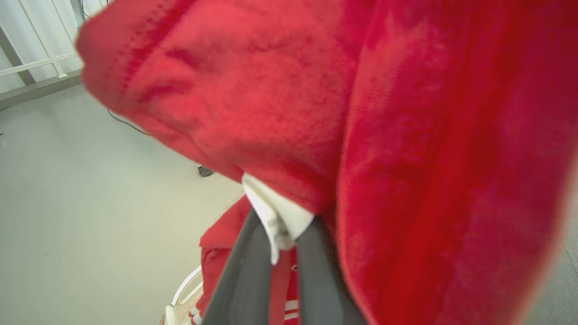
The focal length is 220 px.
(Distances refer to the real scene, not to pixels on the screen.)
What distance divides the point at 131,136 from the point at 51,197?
43.5 cm

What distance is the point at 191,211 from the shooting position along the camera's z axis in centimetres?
73.5

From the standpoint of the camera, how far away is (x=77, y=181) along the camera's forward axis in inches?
33.42

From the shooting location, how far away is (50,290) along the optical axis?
0.523 metres

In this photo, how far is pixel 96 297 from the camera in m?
0.518

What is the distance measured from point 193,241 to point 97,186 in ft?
1.704

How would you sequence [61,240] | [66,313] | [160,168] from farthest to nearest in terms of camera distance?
1. [160,168]
2. [61,240]
3. [66,313]

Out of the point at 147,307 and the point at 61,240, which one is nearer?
the point at 147,307

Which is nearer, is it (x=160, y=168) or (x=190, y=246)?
(x=190, y=246)

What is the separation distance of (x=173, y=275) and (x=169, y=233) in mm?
143

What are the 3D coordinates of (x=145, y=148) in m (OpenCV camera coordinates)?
(-0.672, -0.054, 1.026)

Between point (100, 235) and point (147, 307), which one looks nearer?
point (147, 307)

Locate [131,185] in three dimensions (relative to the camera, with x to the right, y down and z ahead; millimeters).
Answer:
(-603, 99, 834)

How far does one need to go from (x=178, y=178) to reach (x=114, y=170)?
0.300m

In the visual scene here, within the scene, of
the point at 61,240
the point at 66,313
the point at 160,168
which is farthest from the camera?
the point at 160,168

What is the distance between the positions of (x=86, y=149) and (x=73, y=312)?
80.2 cm

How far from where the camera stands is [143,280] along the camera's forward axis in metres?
0.555

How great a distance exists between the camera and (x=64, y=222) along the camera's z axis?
69.5 cm

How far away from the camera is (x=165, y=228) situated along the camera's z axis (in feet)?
2.237

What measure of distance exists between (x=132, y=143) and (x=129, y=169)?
22.4 cm

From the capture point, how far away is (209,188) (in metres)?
0.821

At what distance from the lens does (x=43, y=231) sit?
0.663 meters

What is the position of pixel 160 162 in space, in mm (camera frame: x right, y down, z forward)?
(-551, 11, 943)
